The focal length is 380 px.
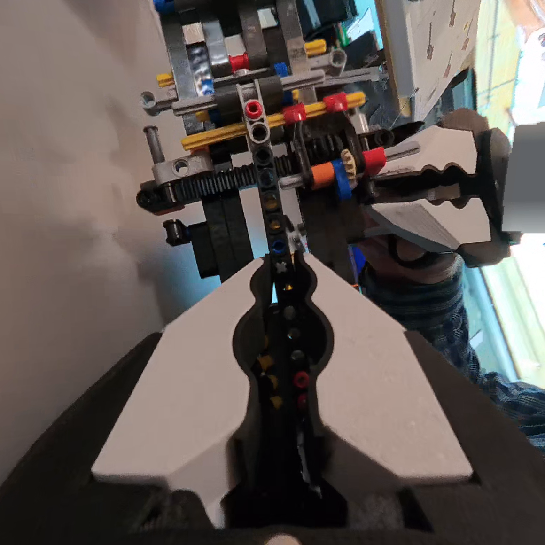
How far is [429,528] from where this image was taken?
0.173 ft

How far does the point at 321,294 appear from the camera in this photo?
10.8 cm

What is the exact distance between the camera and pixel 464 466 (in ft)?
0.20

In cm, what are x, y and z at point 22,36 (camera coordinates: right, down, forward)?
(-9.4, -8.7, 15.2)

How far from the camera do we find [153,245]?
185 mm

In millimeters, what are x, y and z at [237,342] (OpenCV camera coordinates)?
(-9, 18, 92)

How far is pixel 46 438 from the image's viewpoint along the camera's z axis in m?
0.07

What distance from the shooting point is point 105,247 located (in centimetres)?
15.6

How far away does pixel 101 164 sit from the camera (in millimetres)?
170

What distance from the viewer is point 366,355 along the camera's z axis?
3.35 inches

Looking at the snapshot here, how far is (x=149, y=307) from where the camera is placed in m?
0.17

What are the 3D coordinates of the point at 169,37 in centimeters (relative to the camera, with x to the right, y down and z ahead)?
(-4.2, -9.4, 16.4)
